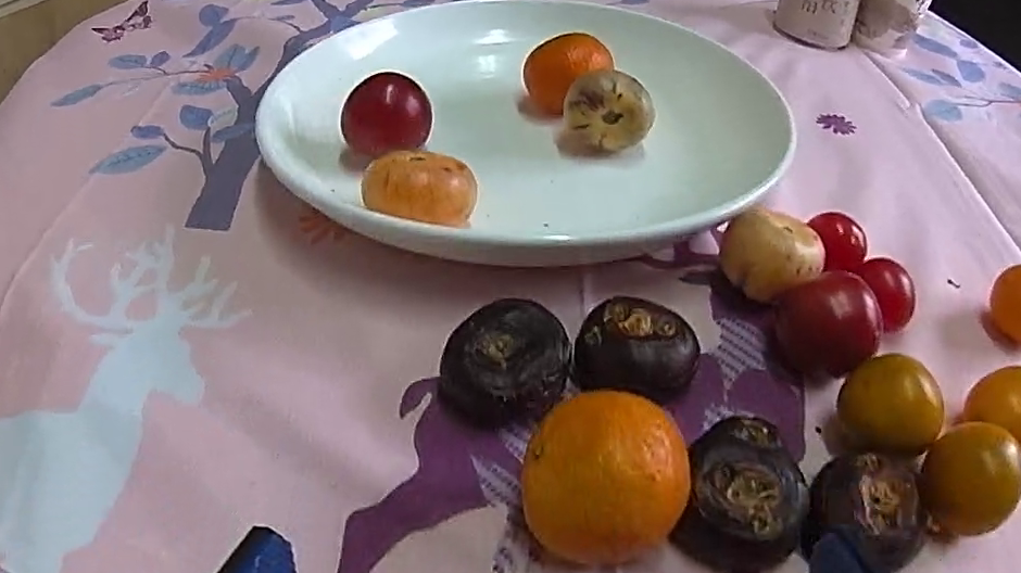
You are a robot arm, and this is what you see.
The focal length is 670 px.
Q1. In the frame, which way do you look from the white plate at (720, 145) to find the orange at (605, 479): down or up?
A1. down

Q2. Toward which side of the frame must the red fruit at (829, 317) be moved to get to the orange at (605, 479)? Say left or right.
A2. left

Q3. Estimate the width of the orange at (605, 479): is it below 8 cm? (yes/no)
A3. yes

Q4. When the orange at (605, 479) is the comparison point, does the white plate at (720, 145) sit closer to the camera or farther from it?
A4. farther

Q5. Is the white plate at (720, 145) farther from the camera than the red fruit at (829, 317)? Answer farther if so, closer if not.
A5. farther

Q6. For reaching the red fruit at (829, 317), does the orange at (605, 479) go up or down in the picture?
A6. up

